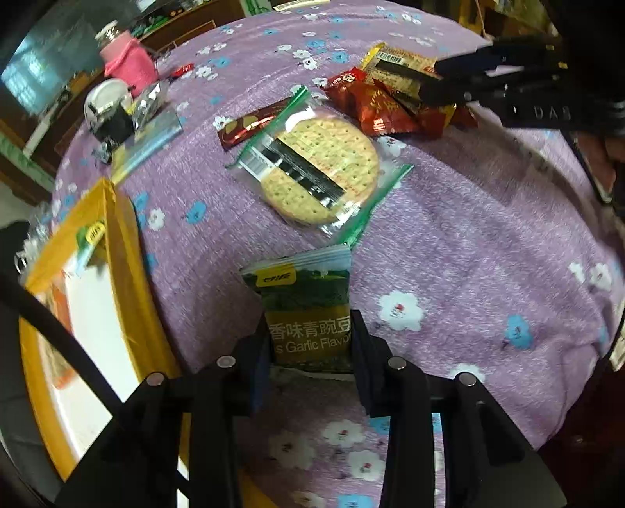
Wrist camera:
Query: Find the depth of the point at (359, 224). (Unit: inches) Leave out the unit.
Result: 5
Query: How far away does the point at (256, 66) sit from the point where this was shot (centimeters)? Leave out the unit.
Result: 24
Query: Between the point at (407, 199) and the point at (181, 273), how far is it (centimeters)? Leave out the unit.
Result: 16
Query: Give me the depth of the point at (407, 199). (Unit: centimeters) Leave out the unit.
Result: 14
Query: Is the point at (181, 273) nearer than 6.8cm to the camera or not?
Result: Nope
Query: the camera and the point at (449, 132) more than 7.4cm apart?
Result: Yep
